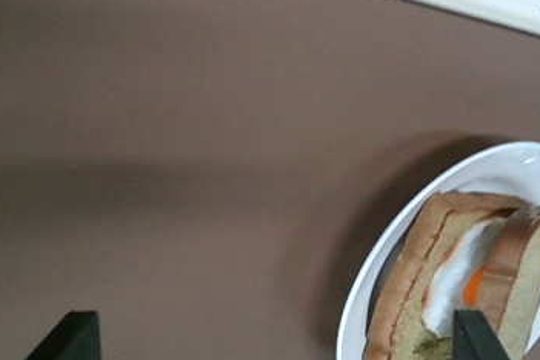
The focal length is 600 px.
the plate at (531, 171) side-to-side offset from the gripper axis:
Right: 6.0 inches
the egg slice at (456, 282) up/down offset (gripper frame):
Down: 2.8 inches
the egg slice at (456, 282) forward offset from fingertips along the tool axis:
7.9 inches
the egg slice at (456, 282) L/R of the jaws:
Right
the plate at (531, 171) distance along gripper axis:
9.1 inches
